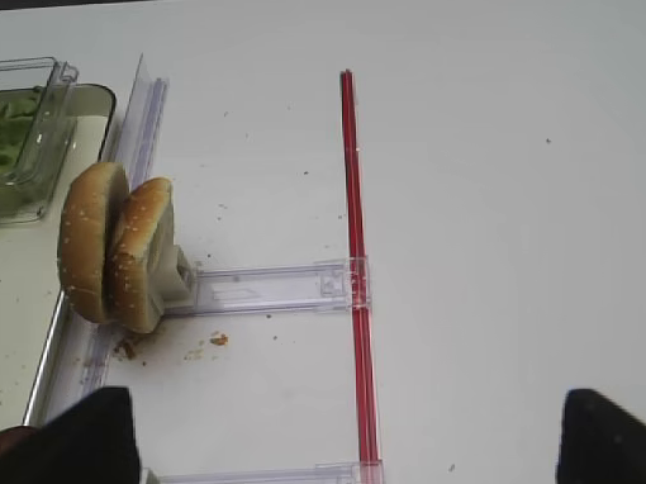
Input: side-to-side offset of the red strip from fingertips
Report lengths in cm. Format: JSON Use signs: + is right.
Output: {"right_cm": 1.0}
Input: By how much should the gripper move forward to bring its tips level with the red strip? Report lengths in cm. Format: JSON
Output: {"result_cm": 25.3}
